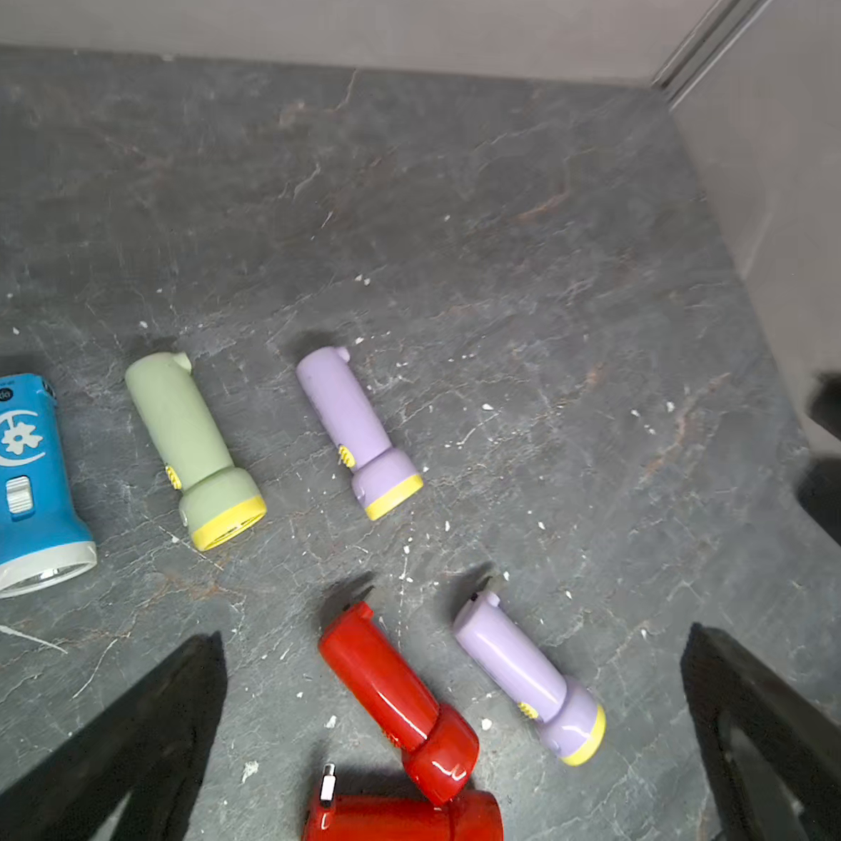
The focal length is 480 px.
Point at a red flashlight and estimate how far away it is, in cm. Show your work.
Position in the image: (424, 726)
Edge pixels: (333, 623), (465, 782)
Span in the image = √((465 − 333)² + (782 − 623)²) = 207 px
Actual span ≈ 12.4 cm
Distance = focal length × actual span ÷ span in the image = 480 × 12.4 ÷ 207 = 28.8 cm
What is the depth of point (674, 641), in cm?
42.5
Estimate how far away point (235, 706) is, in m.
0.301
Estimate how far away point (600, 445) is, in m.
0.453
